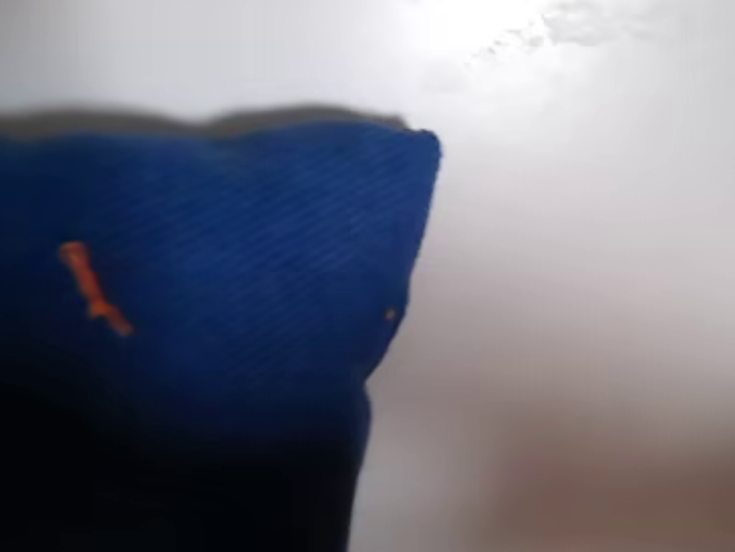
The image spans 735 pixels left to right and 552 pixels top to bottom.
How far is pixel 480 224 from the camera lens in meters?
0.115

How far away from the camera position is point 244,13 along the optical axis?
0.092 meters

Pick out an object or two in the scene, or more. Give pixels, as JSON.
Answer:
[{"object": "bag", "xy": [51, 424]}]

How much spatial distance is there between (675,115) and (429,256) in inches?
1.77

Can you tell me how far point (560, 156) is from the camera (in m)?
0.112

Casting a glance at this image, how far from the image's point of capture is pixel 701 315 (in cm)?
13.0

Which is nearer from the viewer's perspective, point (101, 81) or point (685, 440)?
point (101, 81)

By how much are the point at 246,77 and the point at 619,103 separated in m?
0.057

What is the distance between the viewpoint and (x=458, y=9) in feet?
0.320

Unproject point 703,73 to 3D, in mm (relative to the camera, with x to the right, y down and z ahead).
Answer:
(52, -32, 110)

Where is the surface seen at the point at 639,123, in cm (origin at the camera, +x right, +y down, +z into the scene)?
(4.3, -2.4, 11.2)

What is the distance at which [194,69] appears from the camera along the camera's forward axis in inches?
3.72

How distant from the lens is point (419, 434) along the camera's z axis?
0.133 metres

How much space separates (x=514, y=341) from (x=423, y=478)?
0.109 ft

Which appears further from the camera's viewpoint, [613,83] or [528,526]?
[528,526]

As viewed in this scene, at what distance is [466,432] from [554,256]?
38mm

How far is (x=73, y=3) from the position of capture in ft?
0.288
